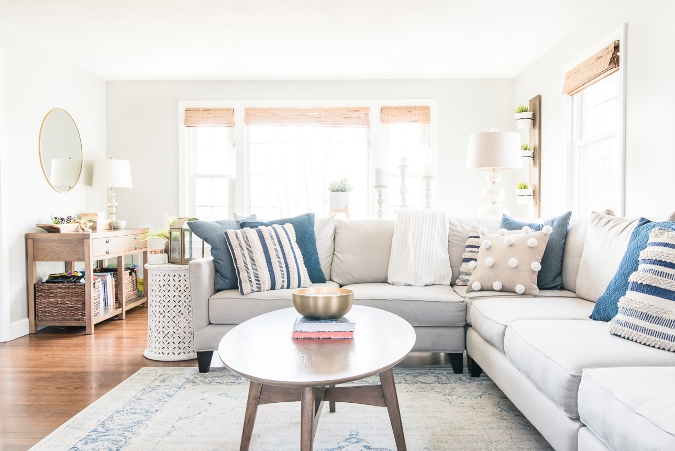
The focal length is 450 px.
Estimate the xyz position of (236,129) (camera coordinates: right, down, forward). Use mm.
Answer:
(-1170, -1115, 5189)

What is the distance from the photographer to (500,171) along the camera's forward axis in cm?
508

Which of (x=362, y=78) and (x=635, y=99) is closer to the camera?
(x=635, y=99)

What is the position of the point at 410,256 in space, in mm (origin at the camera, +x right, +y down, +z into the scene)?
(475, 202, 2919)

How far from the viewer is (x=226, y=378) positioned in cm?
248

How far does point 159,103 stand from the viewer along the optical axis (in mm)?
5143

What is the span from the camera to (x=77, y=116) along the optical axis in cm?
452

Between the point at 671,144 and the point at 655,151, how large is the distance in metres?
0.13

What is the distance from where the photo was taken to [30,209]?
12.3 ft

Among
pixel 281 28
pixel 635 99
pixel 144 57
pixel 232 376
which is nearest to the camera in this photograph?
pixel 232 376

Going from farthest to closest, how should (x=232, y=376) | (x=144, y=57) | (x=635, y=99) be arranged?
(x=144, y=57)
(x=635, y=99)
(x=232, y=376)

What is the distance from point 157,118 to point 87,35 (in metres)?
1.40

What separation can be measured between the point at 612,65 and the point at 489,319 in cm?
219

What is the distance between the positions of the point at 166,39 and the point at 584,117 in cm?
364

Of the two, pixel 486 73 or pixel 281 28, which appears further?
pixel 486 73

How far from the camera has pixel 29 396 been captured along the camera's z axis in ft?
7.38

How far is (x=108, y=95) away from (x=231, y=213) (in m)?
1.92

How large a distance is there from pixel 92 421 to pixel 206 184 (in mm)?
3591

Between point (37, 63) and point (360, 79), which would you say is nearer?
point (37, 63)

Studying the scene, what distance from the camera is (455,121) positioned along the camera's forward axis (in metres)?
5.10

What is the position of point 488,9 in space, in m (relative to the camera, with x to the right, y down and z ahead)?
(1.12, -1.60, 3.33)

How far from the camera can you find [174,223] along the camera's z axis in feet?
9.53

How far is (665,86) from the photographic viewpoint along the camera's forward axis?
2669 millimetres
